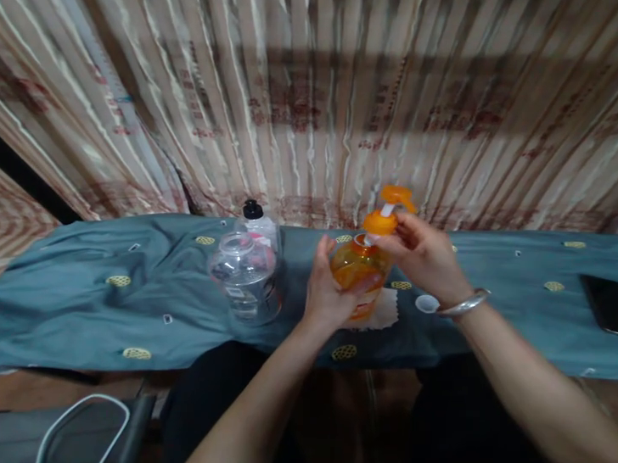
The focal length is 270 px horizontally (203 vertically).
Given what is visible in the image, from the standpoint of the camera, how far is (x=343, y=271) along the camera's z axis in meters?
0.347

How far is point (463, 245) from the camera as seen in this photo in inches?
24.92

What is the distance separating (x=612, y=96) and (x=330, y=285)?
1169 mm

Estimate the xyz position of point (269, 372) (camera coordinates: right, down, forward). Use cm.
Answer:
(-3.9, 18.8, 28.1)

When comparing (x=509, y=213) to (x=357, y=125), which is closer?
(x=357, y=125)

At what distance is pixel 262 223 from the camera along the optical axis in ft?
1.590

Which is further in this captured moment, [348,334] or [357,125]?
[357,125]

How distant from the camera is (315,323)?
303 mm

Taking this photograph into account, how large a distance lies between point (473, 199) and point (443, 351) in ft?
2.826

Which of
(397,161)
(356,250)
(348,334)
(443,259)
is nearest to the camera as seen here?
(443,259)

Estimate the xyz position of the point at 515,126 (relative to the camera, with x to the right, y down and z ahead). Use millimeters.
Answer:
(668, -449, 835)

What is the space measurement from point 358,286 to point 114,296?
1.416 ft

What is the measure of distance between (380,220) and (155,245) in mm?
509

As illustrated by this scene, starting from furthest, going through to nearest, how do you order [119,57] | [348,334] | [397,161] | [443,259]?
[397,161] > [119,57] > [348,334] > [443,259]

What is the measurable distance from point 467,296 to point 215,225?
22.32 inches

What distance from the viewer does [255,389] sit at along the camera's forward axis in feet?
0.895

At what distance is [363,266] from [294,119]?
75.8 centimetres

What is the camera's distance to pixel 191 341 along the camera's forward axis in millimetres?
442

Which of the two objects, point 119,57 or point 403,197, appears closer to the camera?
point 403,197

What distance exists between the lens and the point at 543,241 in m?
0.640

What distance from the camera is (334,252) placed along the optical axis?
0.345 metres

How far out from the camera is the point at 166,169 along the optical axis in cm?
106.1

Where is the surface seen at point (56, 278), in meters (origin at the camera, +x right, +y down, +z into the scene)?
(-0.433, 0.108, 0.494)
